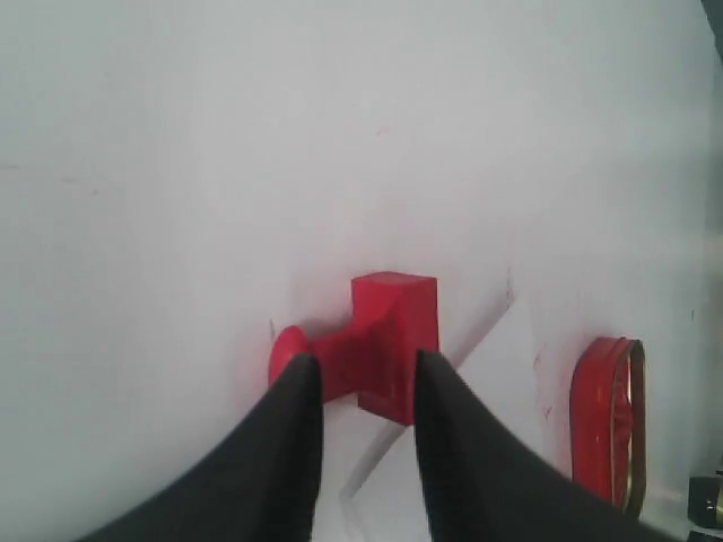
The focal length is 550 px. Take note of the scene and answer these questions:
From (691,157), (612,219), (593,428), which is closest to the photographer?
(593,428)

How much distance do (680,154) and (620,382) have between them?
0.332m

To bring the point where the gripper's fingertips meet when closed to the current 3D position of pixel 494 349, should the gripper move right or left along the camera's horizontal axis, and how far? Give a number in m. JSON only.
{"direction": "right", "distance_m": 0.057}

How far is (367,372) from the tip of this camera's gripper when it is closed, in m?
0.039

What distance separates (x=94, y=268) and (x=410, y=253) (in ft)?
0.367

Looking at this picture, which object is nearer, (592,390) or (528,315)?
(528,315)

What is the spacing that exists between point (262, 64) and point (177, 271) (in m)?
0.059

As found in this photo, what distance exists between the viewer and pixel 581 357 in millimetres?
349

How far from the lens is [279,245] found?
151 mm

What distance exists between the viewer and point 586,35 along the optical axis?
341 mm

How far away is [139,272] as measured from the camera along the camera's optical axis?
0.120m

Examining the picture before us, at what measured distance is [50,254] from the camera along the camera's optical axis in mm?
106

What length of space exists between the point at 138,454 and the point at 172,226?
5.0 cm

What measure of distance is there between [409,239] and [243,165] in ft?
0.249

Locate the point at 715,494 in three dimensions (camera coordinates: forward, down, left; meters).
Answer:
(0.737, 0.327, -0.468)

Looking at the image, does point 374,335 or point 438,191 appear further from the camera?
point 438,191

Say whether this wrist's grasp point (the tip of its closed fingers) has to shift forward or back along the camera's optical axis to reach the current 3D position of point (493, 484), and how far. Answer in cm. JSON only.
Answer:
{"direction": "back", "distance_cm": 4.9}

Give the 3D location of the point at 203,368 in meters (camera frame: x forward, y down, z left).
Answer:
(0.133, 0.029, 0.037)

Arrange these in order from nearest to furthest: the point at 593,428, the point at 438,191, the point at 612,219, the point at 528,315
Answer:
1. the point at 438,191
2. the point at 528,315
3. the point at 593,428
4. the point at 612,219

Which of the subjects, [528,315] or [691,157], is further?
[691,157]

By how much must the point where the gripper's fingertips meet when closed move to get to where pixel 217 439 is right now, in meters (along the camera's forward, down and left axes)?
(0.016, 0.015, 0.036)

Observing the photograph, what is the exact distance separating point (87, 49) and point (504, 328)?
20.1cm

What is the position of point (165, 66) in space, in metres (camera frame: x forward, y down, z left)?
(0.124, -0.040, 0.043)

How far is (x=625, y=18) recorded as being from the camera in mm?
405

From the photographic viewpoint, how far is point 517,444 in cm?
8.2

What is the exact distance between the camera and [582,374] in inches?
13.26

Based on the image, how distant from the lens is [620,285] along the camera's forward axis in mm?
421
